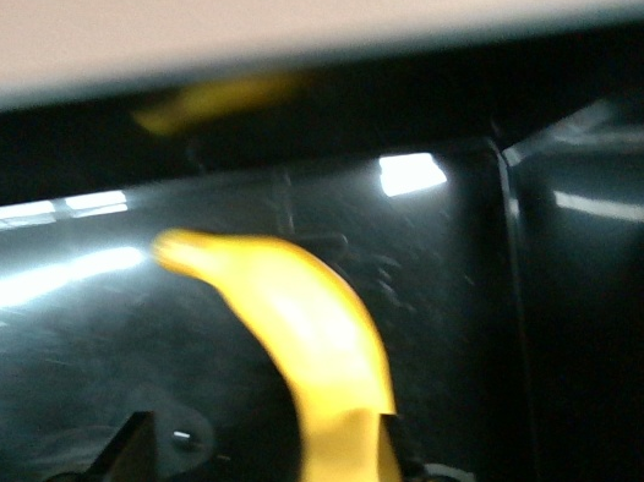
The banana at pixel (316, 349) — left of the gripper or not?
no
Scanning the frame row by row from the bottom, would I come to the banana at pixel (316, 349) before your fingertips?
no
